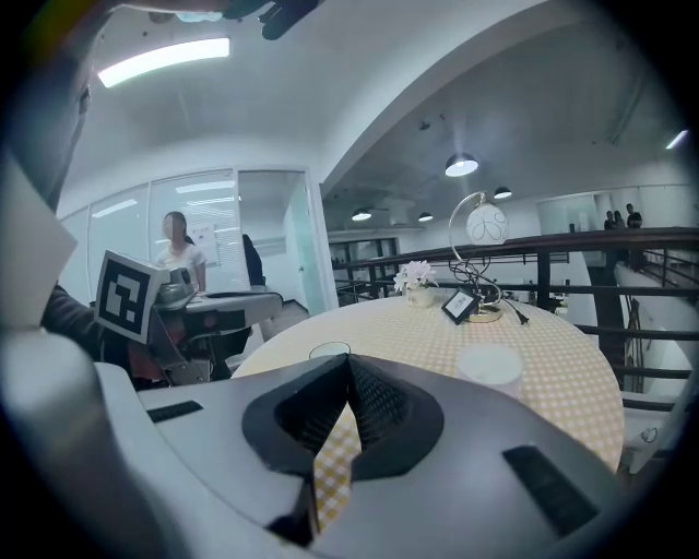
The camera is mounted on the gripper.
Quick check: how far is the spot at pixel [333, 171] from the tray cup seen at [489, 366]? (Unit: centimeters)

217.4

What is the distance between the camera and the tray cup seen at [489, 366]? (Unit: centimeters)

14.0

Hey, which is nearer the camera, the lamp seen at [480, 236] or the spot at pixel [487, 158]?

lamp seen at [480, 236]

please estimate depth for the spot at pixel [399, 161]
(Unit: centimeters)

290.3

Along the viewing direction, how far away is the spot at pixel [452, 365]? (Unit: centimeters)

28.8

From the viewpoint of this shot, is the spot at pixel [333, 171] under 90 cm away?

No

